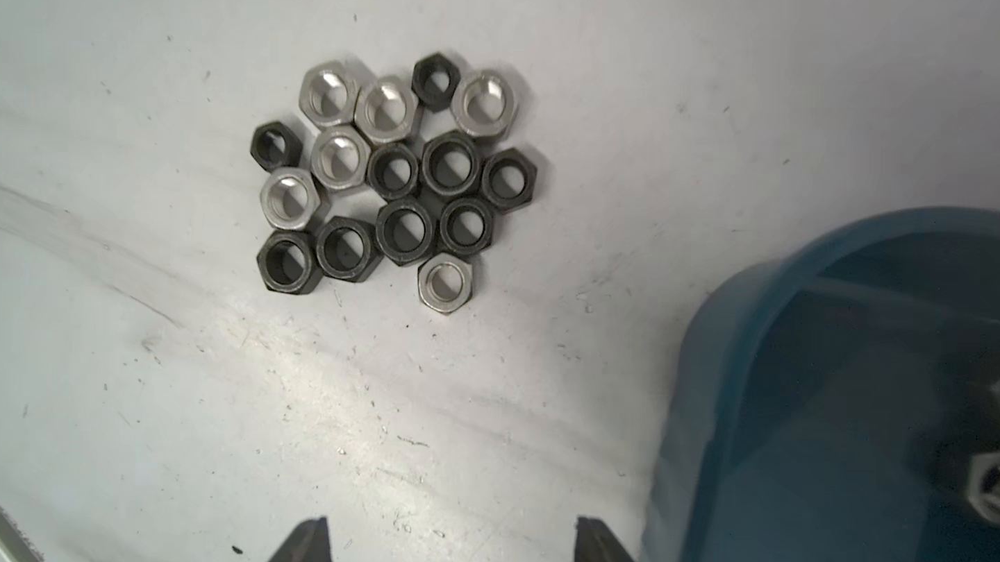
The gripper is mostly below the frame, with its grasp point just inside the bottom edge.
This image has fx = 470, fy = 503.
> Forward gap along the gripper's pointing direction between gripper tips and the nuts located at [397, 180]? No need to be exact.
12 cm in the pointing direction.
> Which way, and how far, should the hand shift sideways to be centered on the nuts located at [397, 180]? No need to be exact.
Around 3 cm to the left.
